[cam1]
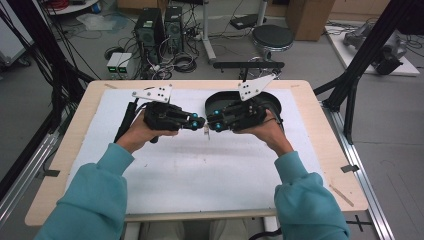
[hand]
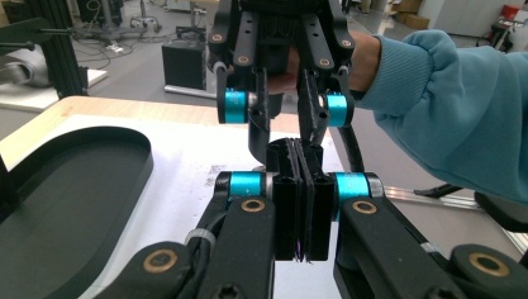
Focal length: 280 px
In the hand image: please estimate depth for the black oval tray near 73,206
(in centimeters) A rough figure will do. 34 cm
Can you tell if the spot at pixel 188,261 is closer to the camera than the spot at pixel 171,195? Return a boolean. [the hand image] true
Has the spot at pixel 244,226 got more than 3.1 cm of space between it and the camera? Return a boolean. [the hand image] true
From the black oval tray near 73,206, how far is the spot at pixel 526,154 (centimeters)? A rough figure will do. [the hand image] 49 cm
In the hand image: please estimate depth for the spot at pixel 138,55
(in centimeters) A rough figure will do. 280 cm
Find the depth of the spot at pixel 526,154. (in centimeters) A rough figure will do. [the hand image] 25 cm
